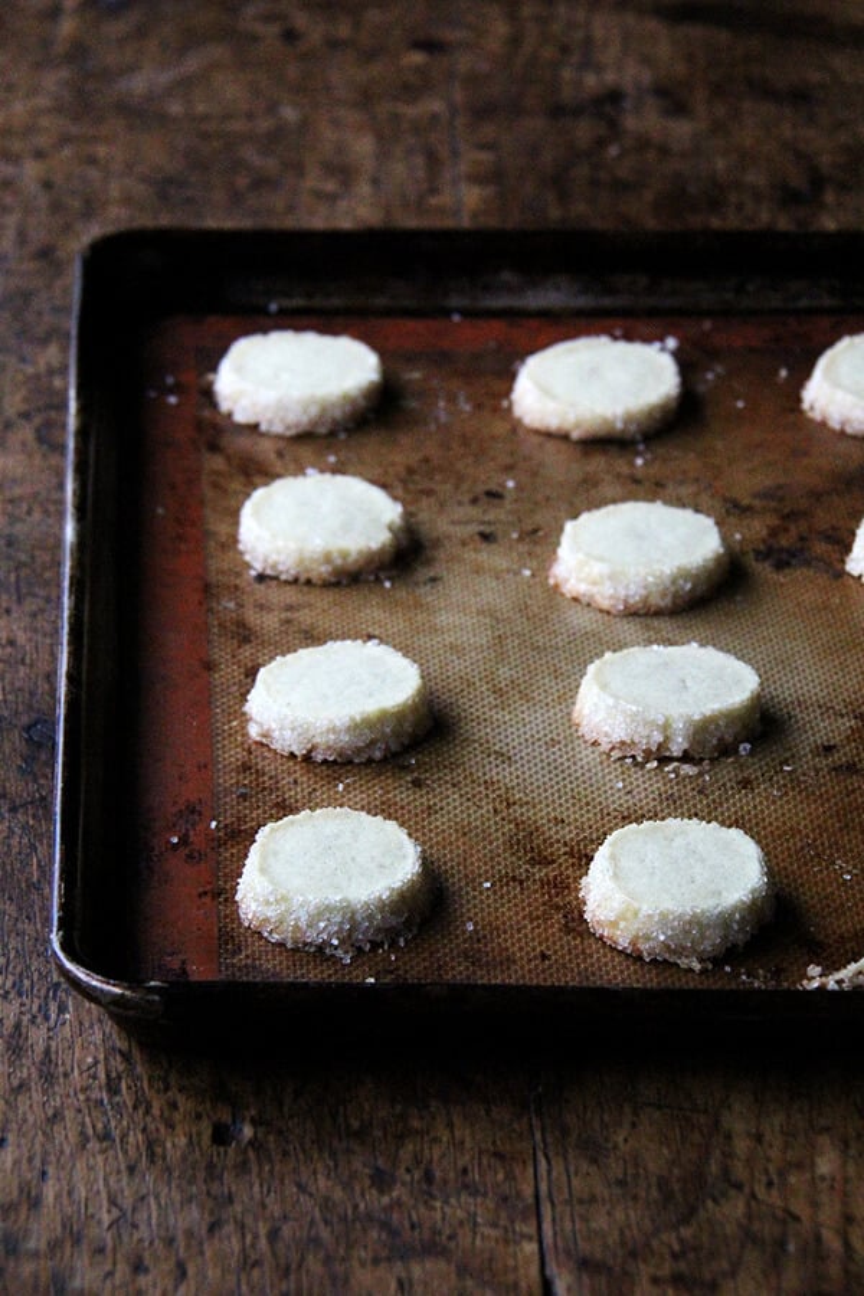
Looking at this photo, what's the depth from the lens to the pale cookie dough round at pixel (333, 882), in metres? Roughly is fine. 0.60 m
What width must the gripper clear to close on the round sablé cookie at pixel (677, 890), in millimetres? 43 mm
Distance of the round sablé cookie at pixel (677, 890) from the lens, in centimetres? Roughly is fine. 59 cm
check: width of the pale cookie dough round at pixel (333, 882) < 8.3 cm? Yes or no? yes
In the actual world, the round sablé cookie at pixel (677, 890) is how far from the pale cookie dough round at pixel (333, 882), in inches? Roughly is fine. 3 in
